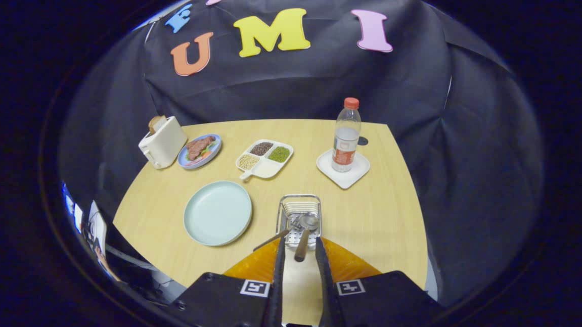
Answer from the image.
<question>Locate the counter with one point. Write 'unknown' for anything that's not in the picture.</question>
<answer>(x=381, y=221)</answer>
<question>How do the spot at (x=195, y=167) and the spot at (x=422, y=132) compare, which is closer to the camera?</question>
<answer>The spot at (x=195, y=167).</answer>
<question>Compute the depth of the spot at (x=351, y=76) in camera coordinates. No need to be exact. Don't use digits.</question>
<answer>Five hundred eighty-eight millimetres.</answer>
